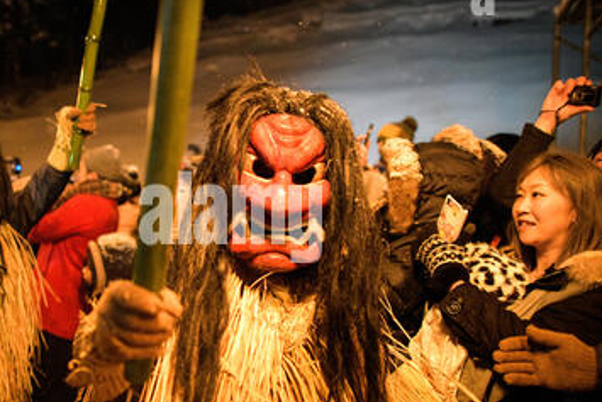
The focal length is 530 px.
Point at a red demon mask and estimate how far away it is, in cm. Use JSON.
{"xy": [280, 195], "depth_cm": 101.8}
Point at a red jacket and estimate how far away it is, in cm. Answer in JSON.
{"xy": [68, 256], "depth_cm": 181.8}
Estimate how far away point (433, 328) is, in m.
1.29
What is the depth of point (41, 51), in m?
2.21
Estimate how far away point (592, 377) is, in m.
1.04
